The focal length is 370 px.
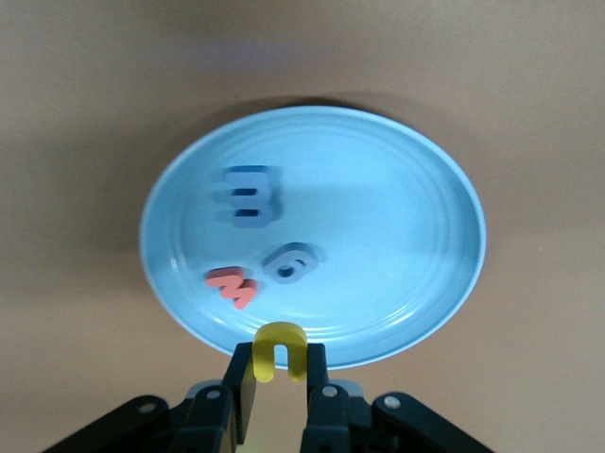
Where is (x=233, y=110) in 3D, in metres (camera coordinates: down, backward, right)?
(-0.060, -0.185, -0.036)

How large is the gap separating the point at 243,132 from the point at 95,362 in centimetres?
26.0

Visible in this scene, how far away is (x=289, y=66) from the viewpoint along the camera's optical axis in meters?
0.173

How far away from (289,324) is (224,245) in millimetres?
98

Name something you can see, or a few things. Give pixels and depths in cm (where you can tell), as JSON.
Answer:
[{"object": "yellow arch-shaped letter", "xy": [279, 344]}, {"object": "plate", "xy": [397, 237], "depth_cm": 22.6}]

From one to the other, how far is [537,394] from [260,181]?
0.337m

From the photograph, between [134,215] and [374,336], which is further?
[374,336]

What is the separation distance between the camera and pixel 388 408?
0.106 meters

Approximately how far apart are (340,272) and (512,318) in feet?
0.480

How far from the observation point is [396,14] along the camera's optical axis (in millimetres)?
160

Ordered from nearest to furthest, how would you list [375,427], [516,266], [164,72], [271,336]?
[375,427] < [271,336] < [164,72] < [516,266]

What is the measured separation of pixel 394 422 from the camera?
0.329ft

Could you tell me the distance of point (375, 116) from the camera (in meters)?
0.161

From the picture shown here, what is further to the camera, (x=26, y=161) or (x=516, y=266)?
(x=516, y=266)

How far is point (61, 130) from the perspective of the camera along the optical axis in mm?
191

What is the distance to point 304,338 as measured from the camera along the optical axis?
5.77 inches

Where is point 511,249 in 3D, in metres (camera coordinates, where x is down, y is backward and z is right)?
(0.014, -0.239, 0.136)

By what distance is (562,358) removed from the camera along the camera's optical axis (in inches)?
12.14
